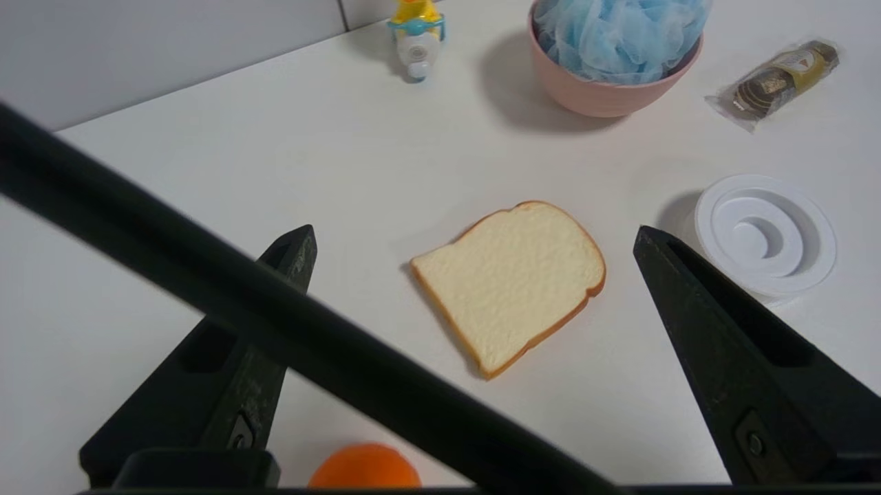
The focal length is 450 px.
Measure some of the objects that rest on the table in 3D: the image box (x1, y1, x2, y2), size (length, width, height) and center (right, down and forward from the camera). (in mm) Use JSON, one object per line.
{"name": "pink bowl", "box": [527, 3, 703, 118], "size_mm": [142, 61, 67], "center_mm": [139, -142, 405]}

